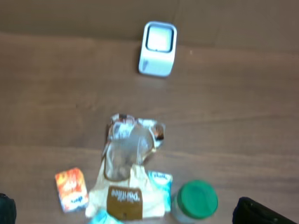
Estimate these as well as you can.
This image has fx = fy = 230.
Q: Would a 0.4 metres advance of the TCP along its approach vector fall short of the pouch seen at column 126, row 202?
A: no
